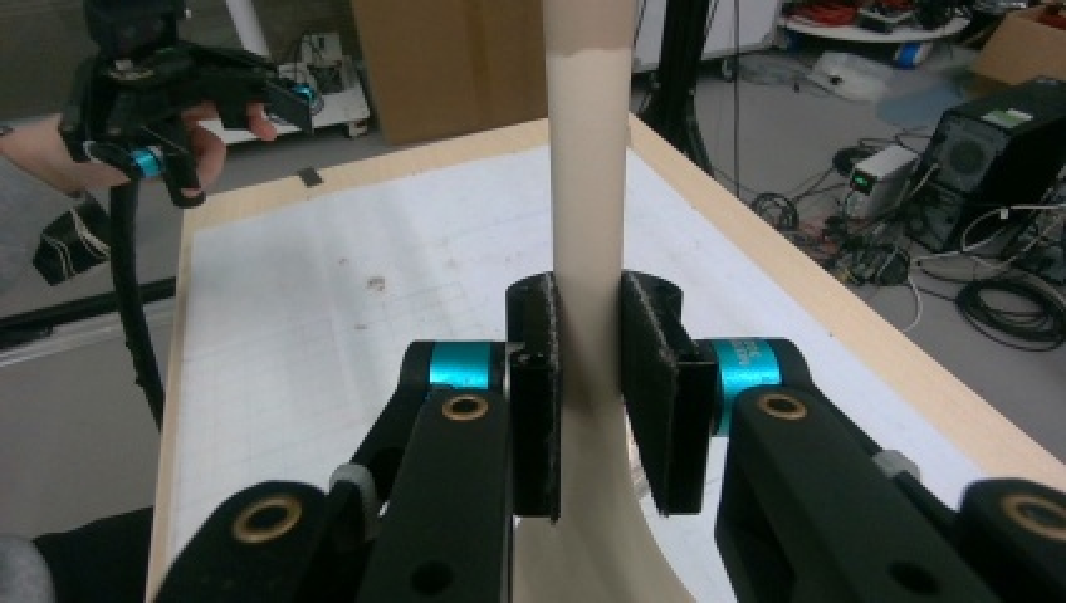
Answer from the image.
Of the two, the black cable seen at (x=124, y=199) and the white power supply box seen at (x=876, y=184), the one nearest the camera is the black cable.
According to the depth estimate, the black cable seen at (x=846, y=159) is 189.6 cm from the camera.
